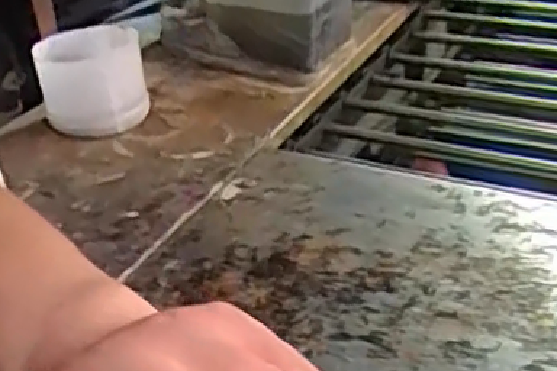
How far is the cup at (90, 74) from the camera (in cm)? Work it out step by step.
Opposite edges: (81, 28), (102, 138)
Physical size ~ 10.0 cm
Size in the image = sqrt((102 - 81)**2 + (138 - 28)**2) = 112 px
Focal length ~ 820 px
Depth = focal length * physical size / size in the image = 820 * 10.0 / 112 = 73.2 cm
